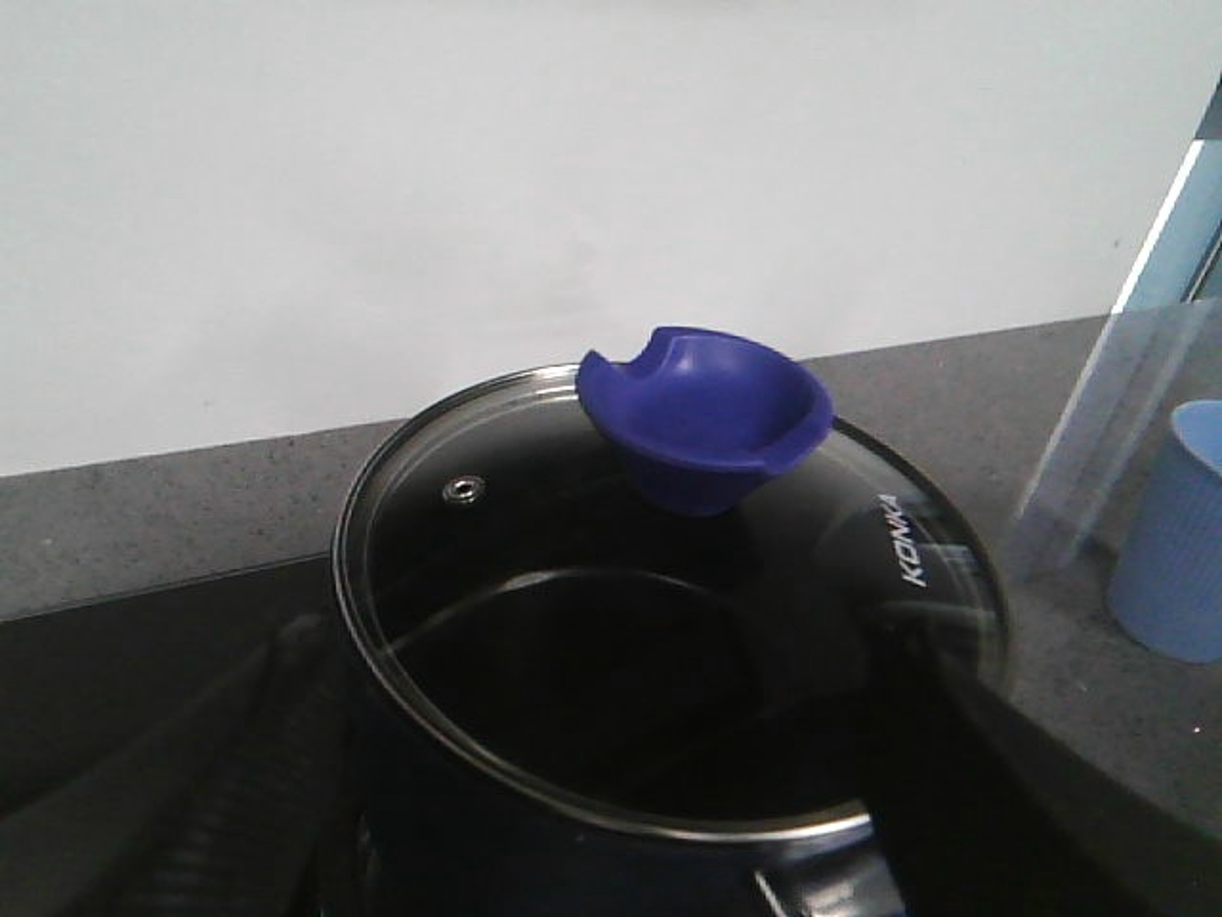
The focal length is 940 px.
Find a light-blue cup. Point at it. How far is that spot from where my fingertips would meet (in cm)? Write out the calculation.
Where the fingertips would meet: pixel (608, 688), depth ~ 11.6 cm
Light-blue cup: pixel (1165, 593), depth ~ 43.7 cm
Ahead = object depth - fingertip depth = 43.7 - 11.6 = 32.1 cm
Right of the fingertips ~ 25.5 cm
Down from the fingertips ~ 4.6 cm
Straight-line distance = sqrt(ahead**2 + right**2 + down**2) = sqrt(32.1**2 + 25.5**2 + 4.6**2) = 41.3 cm
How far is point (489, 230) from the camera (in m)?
0.471
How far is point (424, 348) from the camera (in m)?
0.494
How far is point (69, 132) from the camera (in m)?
0.369
